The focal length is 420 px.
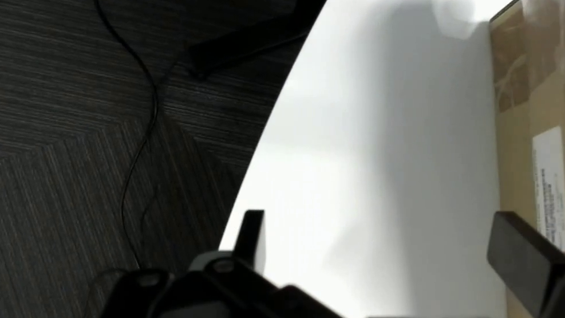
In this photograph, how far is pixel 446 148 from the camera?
0.28 meters

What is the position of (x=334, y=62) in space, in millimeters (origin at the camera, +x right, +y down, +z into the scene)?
(35, -64, 283)

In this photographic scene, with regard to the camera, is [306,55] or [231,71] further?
[231,71]

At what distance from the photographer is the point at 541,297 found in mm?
123

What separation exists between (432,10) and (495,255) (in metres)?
0.20

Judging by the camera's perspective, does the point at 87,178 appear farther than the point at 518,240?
Yes

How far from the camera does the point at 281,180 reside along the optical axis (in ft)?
0.90

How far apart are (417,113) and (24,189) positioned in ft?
3.23

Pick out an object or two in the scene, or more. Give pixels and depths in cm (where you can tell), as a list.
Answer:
- carpet [59, 193]: 99.2 cm
- paper label [553, 188]

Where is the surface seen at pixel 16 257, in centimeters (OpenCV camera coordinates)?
(-60.7, 22.6, 97.3)

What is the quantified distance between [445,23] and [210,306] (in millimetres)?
262

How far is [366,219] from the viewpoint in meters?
0.28

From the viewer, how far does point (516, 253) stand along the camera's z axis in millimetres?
136

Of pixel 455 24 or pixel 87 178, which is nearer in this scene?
pixel 455 24

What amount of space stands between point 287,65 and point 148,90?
0.34m

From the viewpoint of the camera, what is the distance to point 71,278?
0.98m

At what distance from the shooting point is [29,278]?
971mm

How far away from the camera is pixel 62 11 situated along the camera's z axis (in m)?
1.02
